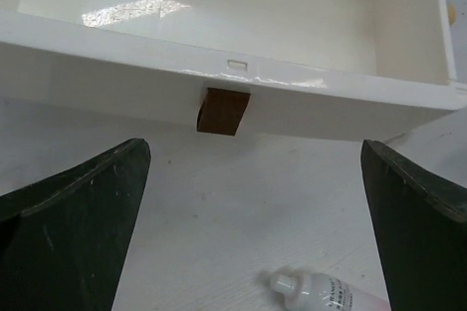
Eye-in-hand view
What lateral offset separates the white tube from the gripper's fingertips (millimetres)?
Answer: right by 60
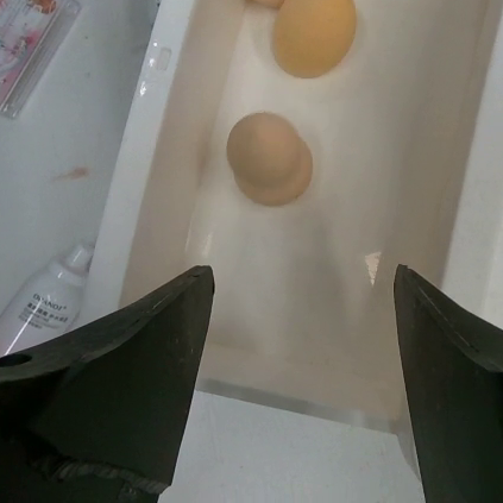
What lateral offset separates the tan egg-shaped sponge at column 315, row 24 from the gripper's fingertips (millimetres)?
Answer: right by 2
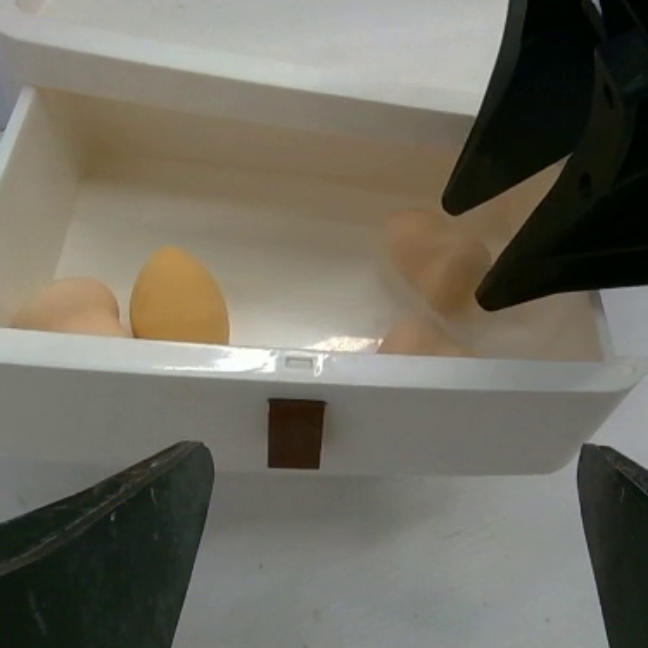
What lateral offset separates the drawer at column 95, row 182 from the gripper's fingertips (millimetres)?
Answer: left by 158
